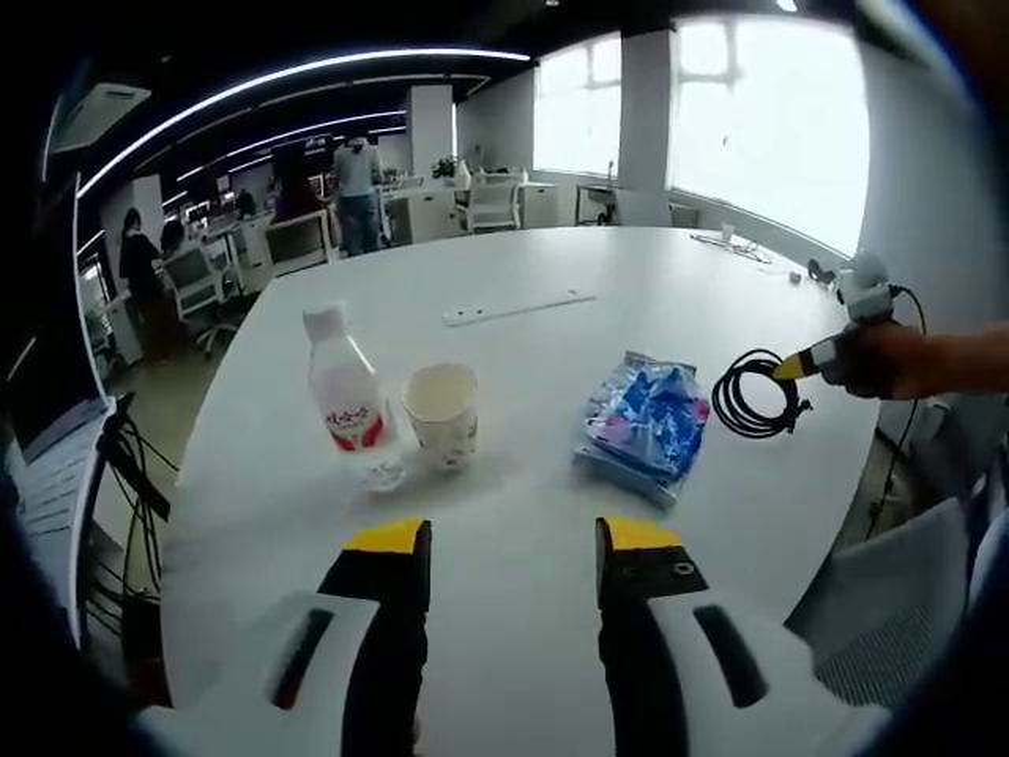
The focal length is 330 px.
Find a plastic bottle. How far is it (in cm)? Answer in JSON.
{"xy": [341, 374], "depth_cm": 20.3}
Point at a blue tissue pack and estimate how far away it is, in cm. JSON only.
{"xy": [647, 417], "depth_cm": 30.5}
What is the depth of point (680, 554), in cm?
8.0
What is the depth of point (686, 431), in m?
0.302
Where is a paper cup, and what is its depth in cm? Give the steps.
Location: (439, 395)
Opposite edges: (439, 365), (439, 469)
Span in pixels = 469 - 365 = 104 px
Actual span ≈ 9.4 cm
Distance from the camera = focal length × actual span / span in pixels = 330 × 9.4 / 104 = 29.8 cm
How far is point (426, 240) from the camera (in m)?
2.977
